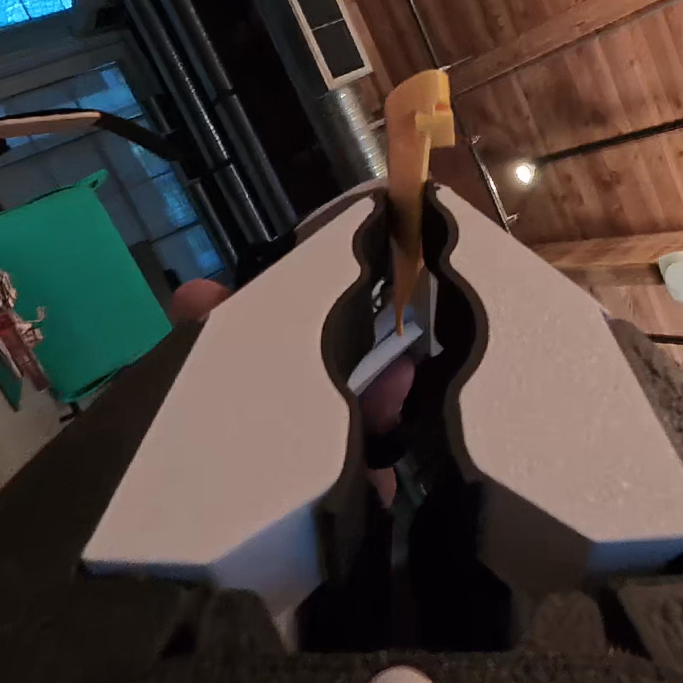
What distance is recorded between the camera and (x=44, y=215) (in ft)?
4.55

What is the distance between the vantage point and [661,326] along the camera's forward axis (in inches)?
140.49

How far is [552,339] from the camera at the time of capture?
3.53 inches

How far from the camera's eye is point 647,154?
3.05 meters

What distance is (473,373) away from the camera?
8.8 centimetres

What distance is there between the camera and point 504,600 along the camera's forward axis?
10.67 inches

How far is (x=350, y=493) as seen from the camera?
74 millimetres

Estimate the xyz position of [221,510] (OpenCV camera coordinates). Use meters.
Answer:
(-0.012, 0.017, 0.073)

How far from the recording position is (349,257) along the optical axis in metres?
0.11

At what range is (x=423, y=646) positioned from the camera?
29.4cm
